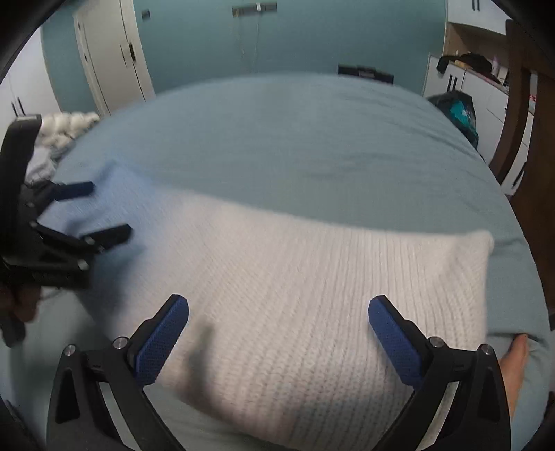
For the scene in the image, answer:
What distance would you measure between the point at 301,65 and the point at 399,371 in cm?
185.1

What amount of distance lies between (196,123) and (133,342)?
0.37 metres

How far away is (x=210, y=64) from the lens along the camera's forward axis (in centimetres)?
130.3

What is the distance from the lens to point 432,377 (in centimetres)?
4.6

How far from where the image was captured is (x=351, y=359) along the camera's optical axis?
11.1cm

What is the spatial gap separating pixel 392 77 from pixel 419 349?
182.9 centimetres

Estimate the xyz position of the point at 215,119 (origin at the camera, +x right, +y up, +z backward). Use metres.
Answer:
(-0.113, 0.213, -0.328)

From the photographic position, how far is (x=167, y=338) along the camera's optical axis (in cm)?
8.5

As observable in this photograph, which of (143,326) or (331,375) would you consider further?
(331,375)

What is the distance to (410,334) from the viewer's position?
73mm

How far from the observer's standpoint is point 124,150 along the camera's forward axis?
30.1 cm

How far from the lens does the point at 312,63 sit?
122.7 centimetres

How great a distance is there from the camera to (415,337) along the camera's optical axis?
0.230ft

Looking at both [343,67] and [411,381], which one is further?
[343,67]

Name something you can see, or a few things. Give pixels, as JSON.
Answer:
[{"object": "white door", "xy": [111, 56]}, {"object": "bed", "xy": [295, 139]}]

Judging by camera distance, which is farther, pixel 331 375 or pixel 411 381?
pixel 331 375

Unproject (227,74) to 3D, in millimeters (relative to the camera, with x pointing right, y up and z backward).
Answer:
(-436, 1401, -1381)

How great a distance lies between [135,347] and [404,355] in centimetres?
11.2
